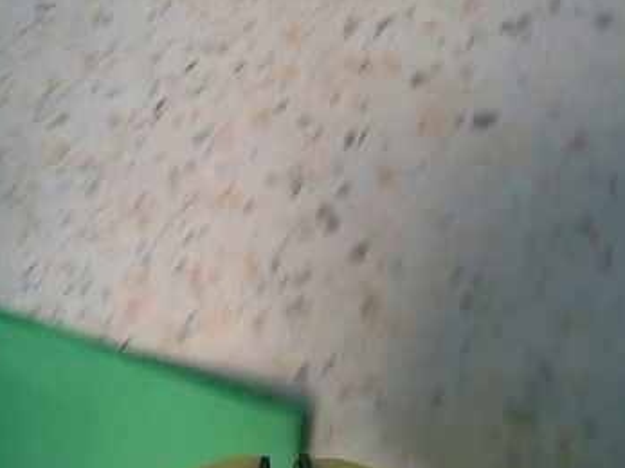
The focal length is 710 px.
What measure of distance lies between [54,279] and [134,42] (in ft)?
0.180

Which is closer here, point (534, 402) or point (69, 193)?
point (534, 402)

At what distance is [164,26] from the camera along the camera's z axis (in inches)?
5.26

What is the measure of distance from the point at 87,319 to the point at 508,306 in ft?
0.296

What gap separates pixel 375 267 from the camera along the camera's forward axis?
0.106 m

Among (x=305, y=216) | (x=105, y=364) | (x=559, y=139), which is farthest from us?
(x=105, y=364)

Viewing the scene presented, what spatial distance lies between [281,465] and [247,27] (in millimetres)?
74

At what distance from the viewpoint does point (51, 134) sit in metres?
0.155

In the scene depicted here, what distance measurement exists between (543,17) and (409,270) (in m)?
0.038

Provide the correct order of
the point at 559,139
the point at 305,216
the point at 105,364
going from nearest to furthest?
the point at 559,139 < the point at 305,216 < the point at 105,364

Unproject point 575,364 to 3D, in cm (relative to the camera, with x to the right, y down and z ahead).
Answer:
(3.3, 1.6, 9.0)

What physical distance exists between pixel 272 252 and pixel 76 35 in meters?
0.072

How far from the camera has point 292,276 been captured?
0.115 meters

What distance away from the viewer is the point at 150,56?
0.446 feet

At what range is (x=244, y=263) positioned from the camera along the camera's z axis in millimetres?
121

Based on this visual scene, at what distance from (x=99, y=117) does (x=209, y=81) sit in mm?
32

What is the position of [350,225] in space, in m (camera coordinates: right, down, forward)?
(0.006, -0.001, 0.109)

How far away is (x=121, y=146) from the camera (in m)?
0.141

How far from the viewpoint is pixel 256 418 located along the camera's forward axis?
0.391 feet

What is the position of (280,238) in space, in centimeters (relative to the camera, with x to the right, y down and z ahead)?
(-0.5, 0.1, 11.7)

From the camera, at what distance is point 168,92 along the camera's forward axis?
5.23 inches

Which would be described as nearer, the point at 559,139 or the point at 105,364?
the point at 559,139
